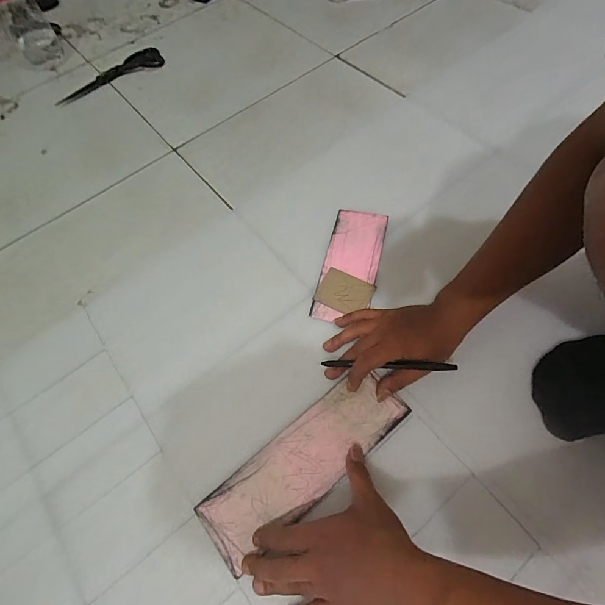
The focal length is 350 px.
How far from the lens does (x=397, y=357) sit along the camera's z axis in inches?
15.52

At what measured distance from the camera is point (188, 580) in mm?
347

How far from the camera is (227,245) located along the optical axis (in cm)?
53.0

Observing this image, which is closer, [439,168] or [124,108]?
[439,168]

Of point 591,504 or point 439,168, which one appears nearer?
point 591,504

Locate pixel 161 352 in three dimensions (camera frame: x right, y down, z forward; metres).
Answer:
(-0.187, 0.066, 0.463)

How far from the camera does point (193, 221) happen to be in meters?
0.552

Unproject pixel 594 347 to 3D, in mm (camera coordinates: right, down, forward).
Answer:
(339, 52, 404)

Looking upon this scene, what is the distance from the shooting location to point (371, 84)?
26.47 inches

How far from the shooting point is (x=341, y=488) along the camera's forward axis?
0.368m

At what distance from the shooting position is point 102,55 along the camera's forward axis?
0.778 m

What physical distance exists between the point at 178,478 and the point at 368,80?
2.431 ft

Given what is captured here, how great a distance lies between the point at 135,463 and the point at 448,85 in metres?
0.801

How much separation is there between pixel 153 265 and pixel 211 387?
0.704ft

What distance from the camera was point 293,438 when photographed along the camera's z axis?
15.72 inches

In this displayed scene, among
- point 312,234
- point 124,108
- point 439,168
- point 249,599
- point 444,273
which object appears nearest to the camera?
point 249,599

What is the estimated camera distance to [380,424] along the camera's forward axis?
1.319 feet

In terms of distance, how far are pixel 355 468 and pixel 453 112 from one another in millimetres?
631

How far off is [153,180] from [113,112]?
0.249 metres

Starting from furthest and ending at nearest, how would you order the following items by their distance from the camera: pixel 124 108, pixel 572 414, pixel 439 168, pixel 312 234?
pixel 124 108
pixel 439 168
pixel 312 234
pixel 572 414

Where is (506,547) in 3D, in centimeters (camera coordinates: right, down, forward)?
(20.1, 24.2, 34.2)

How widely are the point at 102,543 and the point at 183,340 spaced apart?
0.234 m

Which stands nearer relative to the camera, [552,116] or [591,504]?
[591,504]
